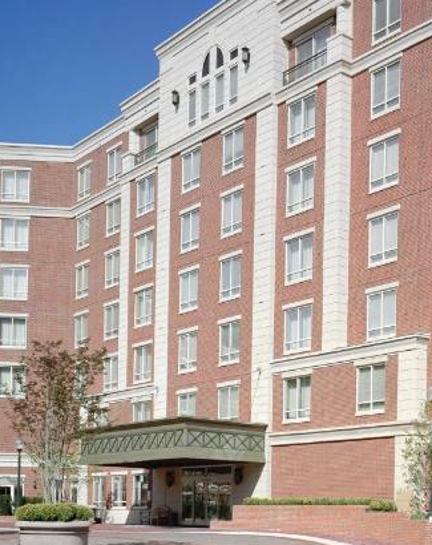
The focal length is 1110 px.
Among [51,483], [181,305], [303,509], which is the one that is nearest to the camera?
[51,483]

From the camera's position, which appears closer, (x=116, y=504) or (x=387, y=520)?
(x=387, y=520)

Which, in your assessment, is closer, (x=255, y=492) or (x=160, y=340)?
(x=255, y=492)

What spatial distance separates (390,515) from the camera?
3506 centimetres

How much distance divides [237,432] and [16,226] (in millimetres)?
29357

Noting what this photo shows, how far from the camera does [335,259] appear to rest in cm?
4557

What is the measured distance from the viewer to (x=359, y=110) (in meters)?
46.0

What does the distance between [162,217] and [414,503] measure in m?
26.1

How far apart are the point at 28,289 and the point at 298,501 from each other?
33826mm

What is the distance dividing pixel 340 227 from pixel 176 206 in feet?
47.0

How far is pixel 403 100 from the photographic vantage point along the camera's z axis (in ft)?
143

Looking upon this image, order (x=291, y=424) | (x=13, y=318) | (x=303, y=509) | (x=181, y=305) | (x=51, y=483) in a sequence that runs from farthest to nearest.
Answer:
(x=13, y=318) > (x=181, y=305) > (x=291, y=424) > (x=303, y=509) > (x=51, y=483)

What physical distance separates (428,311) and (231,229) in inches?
563

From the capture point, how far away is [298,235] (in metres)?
47.9

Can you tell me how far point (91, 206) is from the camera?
68.5 m

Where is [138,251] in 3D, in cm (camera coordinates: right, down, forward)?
(-425, -113, 6179)

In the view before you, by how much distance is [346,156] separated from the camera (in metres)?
46.1

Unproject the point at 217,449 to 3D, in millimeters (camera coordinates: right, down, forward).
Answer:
(60, 7502, 46881)

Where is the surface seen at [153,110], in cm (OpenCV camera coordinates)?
(-342, -888, 6166)

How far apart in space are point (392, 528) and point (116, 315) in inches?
1292

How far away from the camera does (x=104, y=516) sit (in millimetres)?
59729

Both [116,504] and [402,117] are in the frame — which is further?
[116,504]

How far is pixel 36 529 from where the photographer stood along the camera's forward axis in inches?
1053
